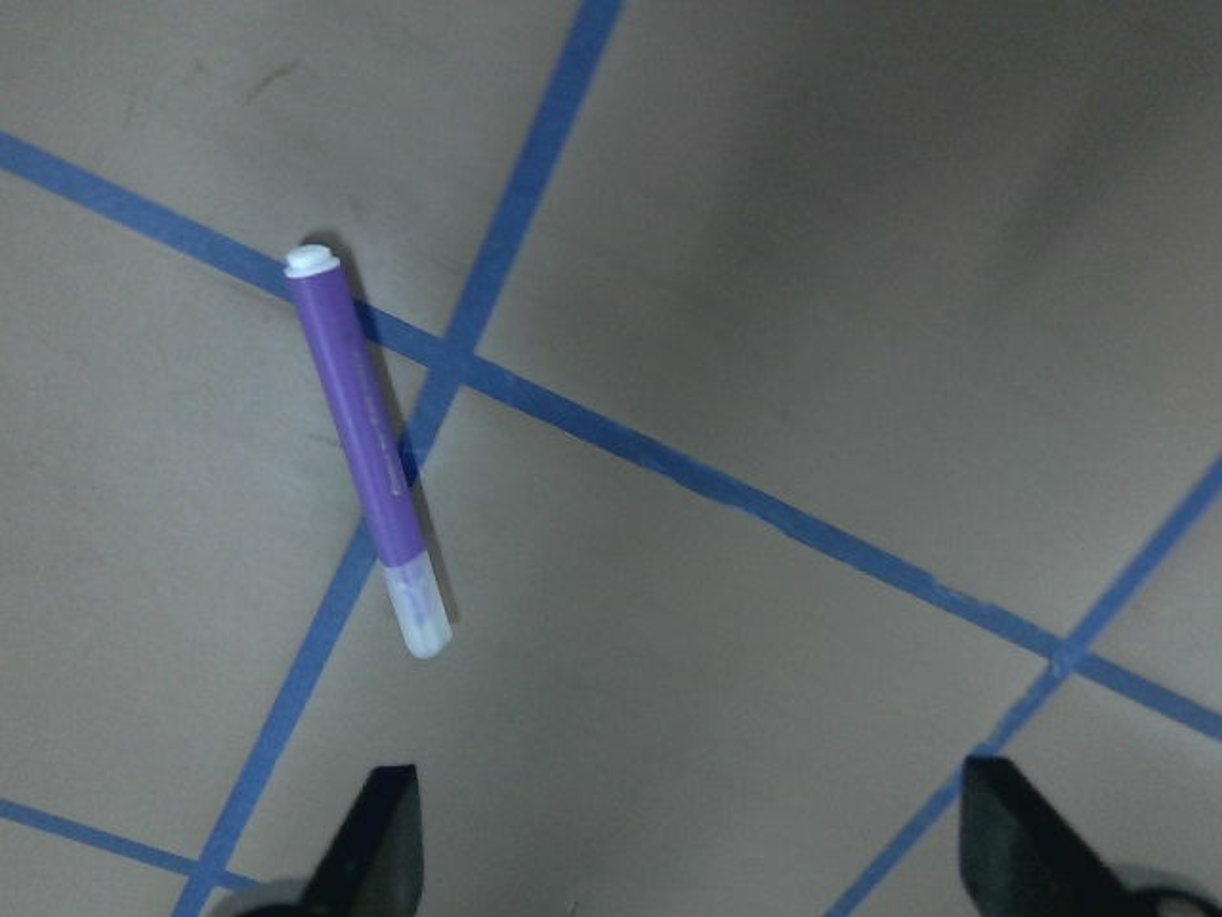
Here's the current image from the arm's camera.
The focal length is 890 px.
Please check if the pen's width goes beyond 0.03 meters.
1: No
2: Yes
1: No
